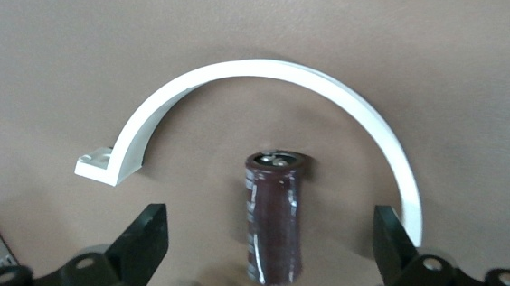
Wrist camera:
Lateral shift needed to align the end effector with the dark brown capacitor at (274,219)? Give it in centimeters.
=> 0.2 centimeters right
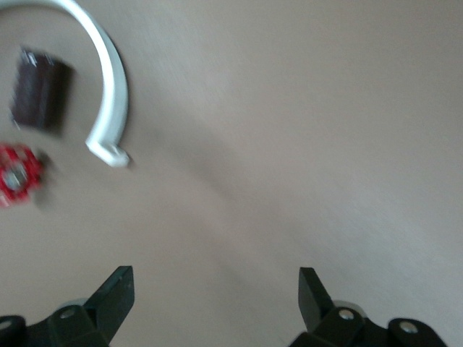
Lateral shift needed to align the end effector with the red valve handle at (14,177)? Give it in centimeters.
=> 16.8 centimeters left
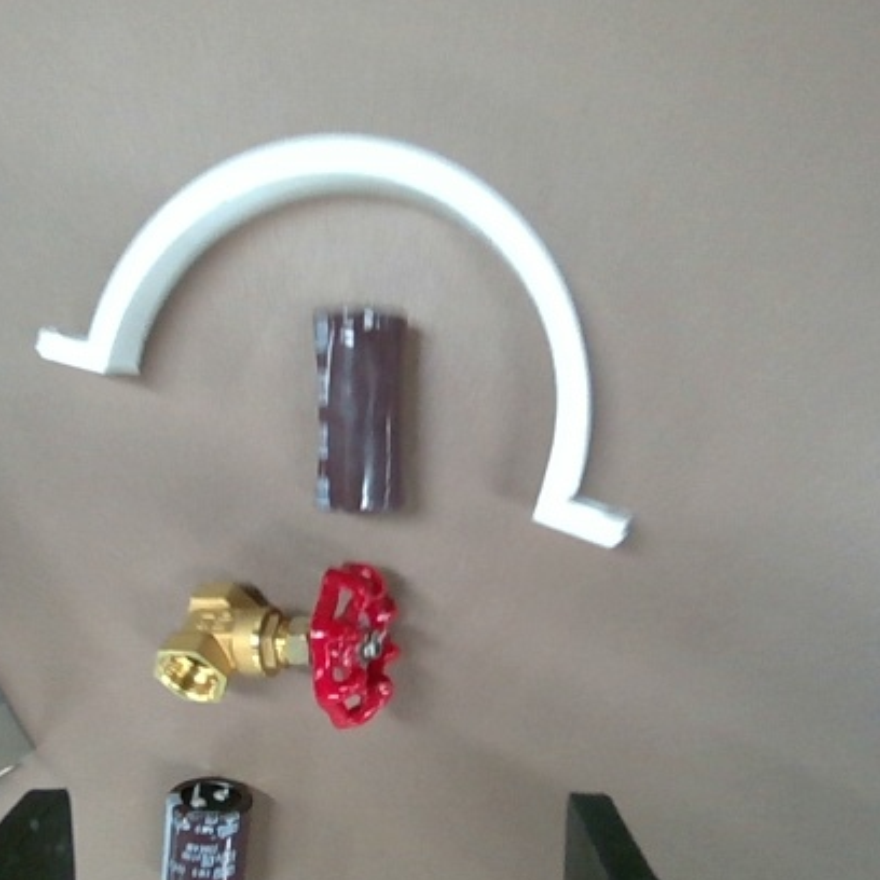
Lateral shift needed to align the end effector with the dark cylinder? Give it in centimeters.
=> 0.7 centimeters right
